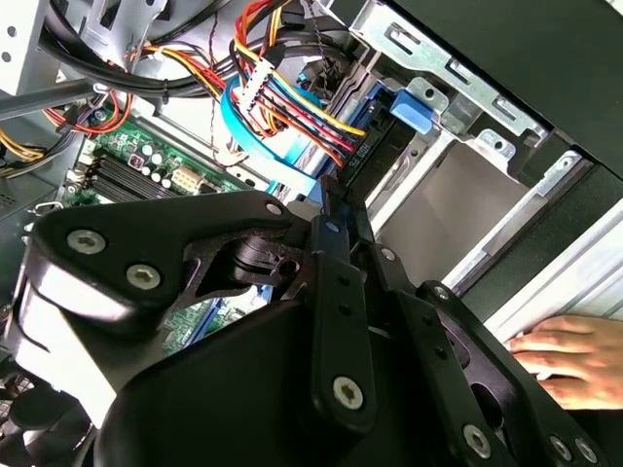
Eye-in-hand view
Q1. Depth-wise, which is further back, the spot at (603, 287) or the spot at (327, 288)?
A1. spot at (603, 287)

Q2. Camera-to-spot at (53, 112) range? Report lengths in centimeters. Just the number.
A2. 25.5

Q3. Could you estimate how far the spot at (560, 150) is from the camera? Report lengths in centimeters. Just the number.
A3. 14.2

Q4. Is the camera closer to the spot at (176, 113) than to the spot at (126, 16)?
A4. No

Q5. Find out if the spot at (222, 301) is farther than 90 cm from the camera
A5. No

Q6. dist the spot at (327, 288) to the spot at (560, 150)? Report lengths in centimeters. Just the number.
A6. 11.3

